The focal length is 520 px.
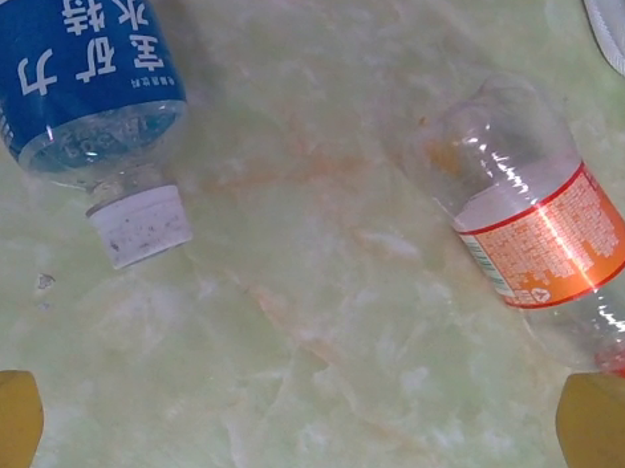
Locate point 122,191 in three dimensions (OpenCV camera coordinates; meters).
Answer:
(-0.063, -0.014, 0.171)

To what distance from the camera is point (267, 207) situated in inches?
8.87

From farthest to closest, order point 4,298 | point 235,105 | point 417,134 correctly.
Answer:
point 417,134
point 235,105
point 4,298

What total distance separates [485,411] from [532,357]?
3.6 centimetres

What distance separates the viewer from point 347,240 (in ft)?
0.769

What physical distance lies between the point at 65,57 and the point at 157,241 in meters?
0.063

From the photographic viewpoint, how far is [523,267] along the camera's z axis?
0.206 m

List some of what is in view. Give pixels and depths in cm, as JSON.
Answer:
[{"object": "orange-labelled bottle", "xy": [538, 237], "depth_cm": 19.7}, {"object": "table", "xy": [305, 326], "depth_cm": 22.7}, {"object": "blue-labelled bottle", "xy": [68, 35], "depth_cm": 14.9}]

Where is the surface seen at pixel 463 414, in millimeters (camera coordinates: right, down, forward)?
(69, 82, 244)

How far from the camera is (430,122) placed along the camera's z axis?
24.5 centimetres

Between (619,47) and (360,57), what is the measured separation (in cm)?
14.2

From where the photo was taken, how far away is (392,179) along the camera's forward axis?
0.796 ft

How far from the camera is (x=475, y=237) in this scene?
0.698ft

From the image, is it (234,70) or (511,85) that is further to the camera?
(511,85)

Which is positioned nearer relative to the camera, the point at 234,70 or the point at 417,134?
the point at 234,70

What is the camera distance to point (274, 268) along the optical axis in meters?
0.224

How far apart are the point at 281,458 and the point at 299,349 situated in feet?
0.146

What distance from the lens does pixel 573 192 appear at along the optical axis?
0.198m
